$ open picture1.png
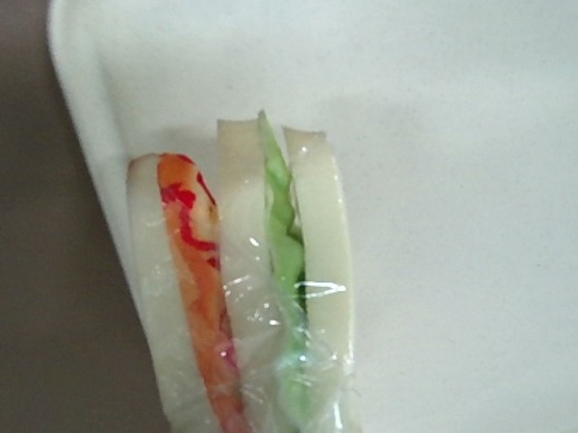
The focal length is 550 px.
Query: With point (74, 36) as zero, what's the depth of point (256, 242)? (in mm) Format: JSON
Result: {"estimate_mm": -46}
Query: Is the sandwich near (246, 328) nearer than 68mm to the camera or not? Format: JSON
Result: {"estimate": false}
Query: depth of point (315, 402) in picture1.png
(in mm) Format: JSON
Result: {"estimate_mm": 110}
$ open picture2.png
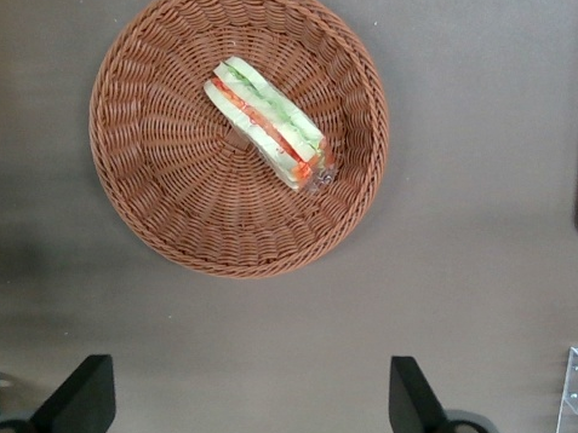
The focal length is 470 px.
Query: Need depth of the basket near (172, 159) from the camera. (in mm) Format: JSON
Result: {"estimate_mm": 508}
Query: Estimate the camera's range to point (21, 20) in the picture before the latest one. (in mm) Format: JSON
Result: {"estimate_mm": 172}
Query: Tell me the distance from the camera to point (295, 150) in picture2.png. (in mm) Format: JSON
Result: {"estimate_mm": 394}
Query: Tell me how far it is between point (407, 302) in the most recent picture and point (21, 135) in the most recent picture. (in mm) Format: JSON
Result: {"estimate_mm": 482}
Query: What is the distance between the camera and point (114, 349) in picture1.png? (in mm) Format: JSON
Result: {"estimate_mm": 211}
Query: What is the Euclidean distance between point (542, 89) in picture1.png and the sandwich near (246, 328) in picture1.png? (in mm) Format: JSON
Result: {"estimate_mm": 156}
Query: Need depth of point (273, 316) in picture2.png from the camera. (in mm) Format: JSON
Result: {"estimate_mm": 575}
